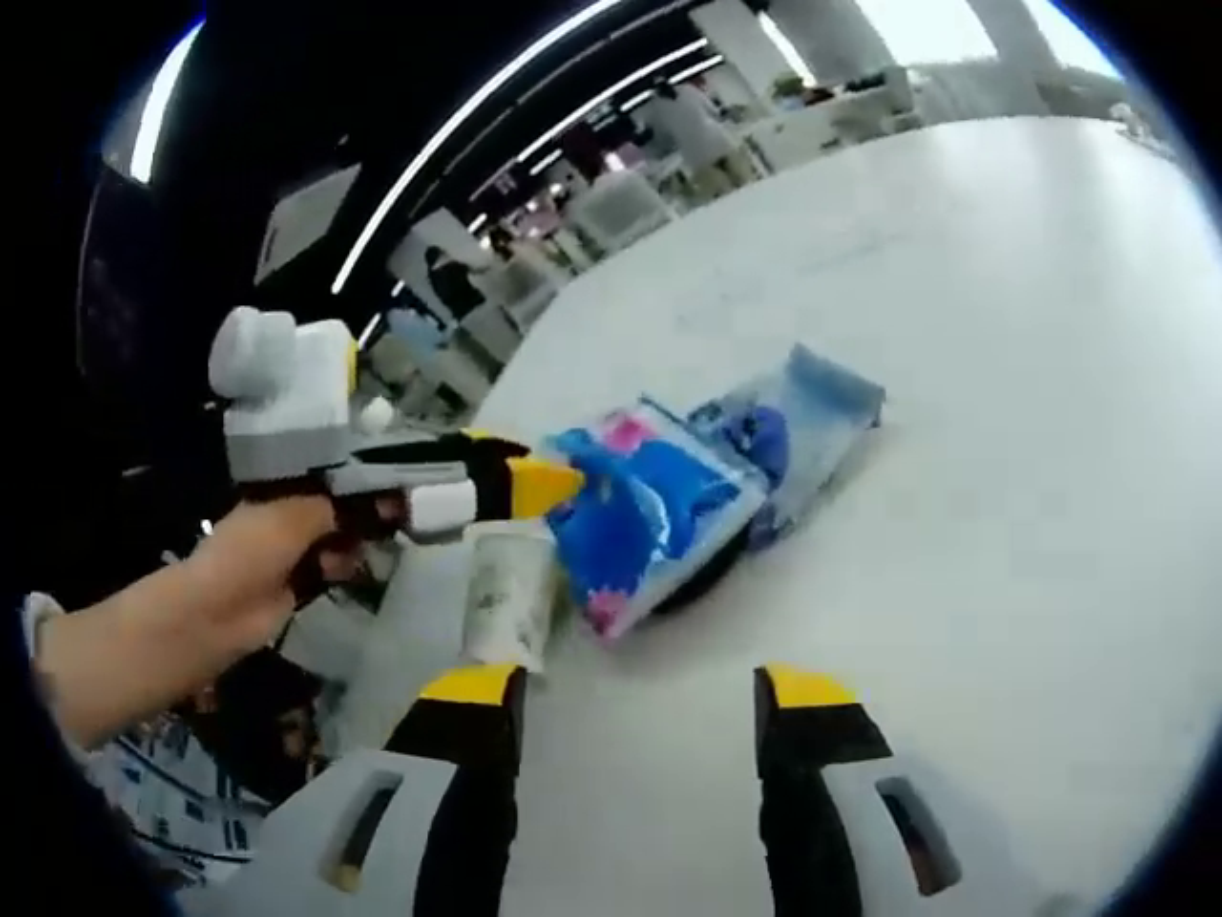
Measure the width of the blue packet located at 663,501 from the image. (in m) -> I'd say 0.104 m.
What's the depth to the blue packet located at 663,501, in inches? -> Looks like 7.5 in.
